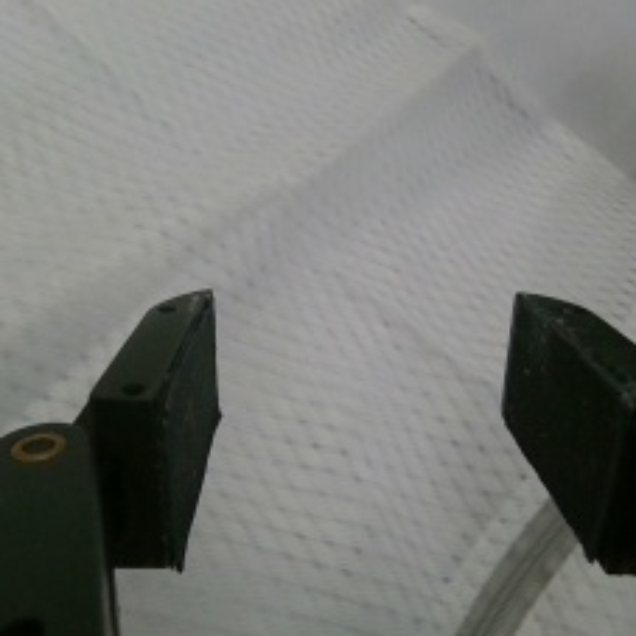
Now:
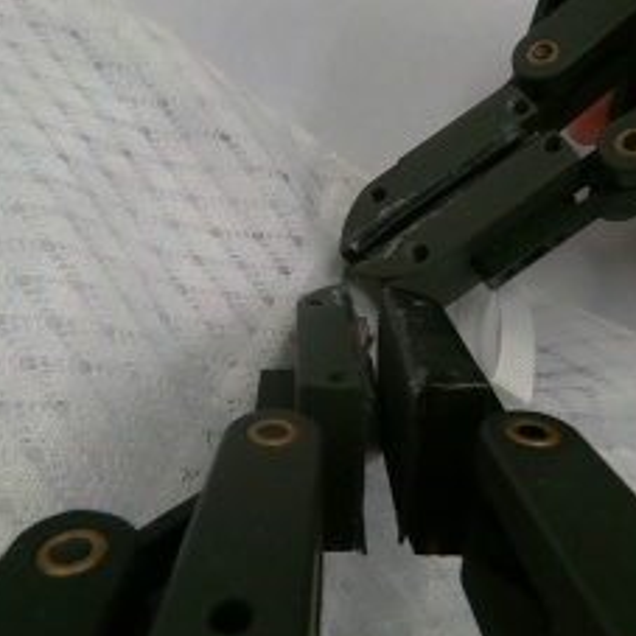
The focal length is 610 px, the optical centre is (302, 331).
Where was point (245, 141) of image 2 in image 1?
[624, 204]
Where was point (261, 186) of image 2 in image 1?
[632, 225]
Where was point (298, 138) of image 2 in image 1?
out of view
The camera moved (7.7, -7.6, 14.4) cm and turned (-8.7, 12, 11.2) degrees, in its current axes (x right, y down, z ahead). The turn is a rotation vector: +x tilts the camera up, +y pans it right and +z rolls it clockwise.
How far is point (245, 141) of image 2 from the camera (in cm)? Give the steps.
In image 1: (624, 204)
Lens distortion: small
Without the rotation = (624, 204) rotated by (8.7, -12, -11.2) degrees = (449, 71)
Shift in x = 449 - 245 = 204 px
Pixels from centre = 449 - 302 = 147 px
Depth = (focal length * move right - pixels from centre * move ahead) / shift = (610 * 7.7 - 147 * 14.4) / 204 = (4697 - 2116.8) / 204 = 2580.2 / 204 = 12.6 cm
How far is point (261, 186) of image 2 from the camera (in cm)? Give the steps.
In image 1: (632, 225)
Lens distortion: small
Without the rotation = (632, 225) rotated by (8.7, -12, -11.2) degrees = (459, 91)
Shift in x = 459 - 261 = 198 px
Pixels from centre = 459 - 302 = 157 px
Depth = (focal length * move right - pixels from centre * move ahead) / shift = (610 * 7.7 - 157 * 14.4) / 198 = (4697 - 2260.8) / 198 = 2436.2 / 198 = 12.3 cm
